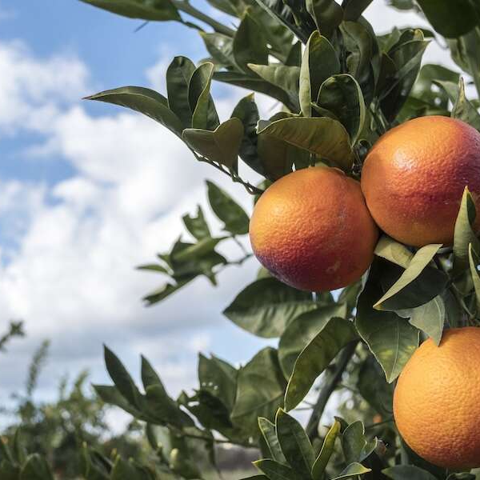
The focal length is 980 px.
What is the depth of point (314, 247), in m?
0.471
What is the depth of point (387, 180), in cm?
46.8
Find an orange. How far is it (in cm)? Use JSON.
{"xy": [474, 399], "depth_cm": 45.3}
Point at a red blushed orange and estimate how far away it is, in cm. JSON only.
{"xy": [430, 178], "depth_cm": 45.9}
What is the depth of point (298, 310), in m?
0.618
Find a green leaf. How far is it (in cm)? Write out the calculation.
Location: (384, 327)
Opposite edges: (370, 265), (399, 374)
Size in the image = √((399 - 370)² + (374 - 265)²) = 113 px
Real size ≈ 5.6 cm
Distance = focal length × real size / size in the image = 980 × 5.6 / 113 = 48.6 cm
